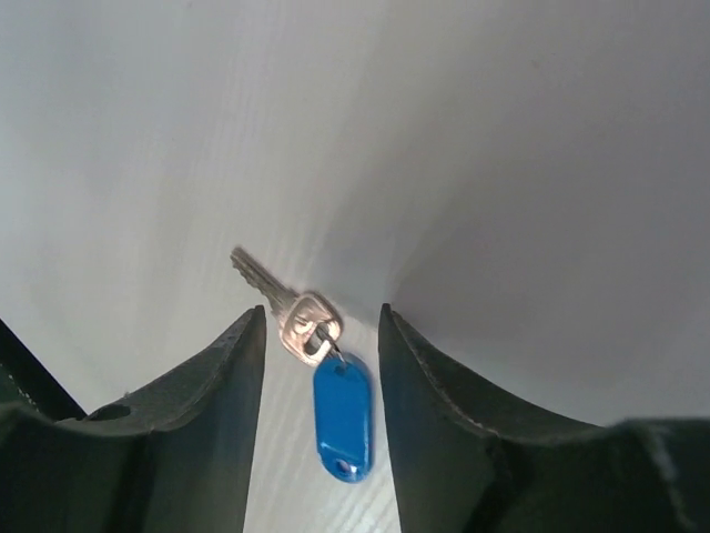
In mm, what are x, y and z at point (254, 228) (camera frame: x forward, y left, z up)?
(174, 37, 14)

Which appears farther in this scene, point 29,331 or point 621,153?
point 29,331

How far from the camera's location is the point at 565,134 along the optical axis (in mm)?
118

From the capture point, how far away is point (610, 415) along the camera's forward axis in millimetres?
127

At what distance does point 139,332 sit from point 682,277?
0.703ft

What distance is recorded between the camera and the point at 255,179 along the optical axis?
0.169 meters

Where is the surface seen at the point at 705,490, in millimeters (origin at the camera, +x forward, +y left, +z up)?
(32, -22, -14)

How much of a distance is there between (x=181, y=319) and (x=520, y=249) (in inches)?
5.75

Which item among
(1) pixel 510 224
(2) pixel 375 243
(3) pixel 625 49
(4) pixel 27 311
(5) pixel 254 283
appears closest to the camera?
(3) pixel 625 49

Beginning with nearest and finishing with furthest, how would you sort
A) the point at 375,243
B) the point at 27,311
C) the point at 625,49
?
1. the point at 625,49
2. the point at 375,243
3. the point at 27,311

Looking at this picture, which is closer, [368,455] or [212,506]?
[212,506]

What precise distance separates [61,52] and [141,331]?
13.5 cm

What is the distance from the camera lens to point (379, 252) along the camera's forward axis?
0.494 feet

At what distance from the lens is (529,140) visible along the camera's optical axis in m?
0.123

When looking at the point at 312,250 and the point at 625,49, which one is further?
the point at 312,250

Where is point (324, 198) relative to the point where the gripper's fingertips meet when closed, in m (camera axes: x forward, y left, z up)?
(0.007, 0.000, 0.039)

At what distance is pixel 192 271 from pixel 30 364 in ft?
0.650

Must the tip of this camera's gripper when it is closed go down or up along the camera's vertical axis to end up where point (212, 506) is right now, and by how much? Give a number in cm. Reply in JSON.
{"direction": "down", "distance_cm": 2.1}

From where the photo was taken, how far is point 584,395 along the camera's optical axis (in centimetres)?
12.9

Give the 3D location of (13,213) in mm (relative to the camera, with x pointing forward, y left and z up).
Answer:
(266, 200, 31)

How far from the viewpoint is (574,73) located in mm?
115

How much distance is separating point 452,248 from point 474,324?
23 mm

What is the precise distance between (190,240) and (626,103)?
0.508 feet

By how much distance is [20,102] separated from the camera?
238mm

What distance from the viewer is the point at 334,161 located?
0.152 metres

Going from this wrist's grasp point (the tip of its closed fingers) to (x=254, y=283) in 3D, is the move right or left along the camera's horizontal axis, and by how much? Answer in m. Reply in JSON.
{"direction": "left", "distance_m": 0.028}

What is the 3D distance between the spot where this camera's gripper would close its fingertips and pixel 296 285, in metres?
0.026
